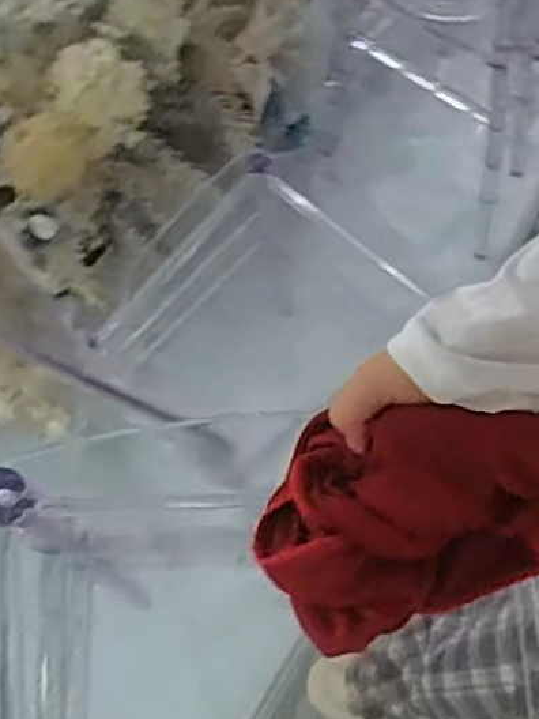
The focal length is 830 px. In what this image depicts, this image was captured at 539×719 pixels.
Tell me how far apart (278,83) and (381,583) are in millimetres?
1372

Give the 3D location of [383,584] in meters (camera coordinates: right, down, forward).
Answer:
(0.054, 0.107, 0.389)

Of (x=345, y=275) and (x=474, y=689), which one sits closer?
(x=474, y=689)

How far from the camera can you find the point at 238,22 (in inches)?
64.46

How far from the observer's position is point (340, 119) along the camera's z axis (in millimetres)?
1662

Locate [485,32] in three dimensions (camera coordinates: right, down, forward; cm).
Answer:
(30.6, -46.2, 116.6)

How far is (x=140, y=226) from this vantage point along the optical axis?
1.49 m

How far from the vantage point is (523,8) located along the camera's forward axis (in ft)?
3.67

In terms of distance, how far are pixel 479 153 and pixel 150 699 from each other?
1092mm

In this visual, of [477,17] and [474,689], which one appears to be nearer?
[474,689]

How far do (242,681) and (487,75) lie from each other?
3.268ft

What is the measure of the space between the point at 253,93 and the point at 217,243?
40.7 cm

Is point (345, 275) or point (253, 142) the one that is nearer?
point (345, 275)

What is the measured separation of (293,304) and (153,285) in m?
0.24

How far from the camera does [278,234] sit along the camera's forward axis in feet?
4.44

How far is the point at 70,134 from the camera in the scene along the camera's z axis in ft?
4.40

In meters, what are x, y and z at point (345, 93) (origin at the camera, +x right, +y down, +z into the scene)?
(0.147, -0.511, 1.597)

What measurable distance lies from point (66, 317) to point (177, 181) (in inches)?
13.27

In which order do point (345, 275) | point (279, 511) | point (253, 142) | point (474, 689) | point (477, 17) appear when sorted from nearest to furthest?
point (279, 511), point (474, 689), point (477, 17), point (345, 275), point (253, 142)

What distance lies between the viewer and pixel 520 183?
1.43 meters

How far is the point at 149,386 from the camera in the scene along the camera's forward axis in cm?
147.8

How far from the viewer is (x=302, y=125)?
1691mm

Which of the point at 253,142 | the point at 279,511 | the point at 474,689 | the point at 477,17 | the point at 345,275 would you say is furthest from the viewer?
the point at 253,142
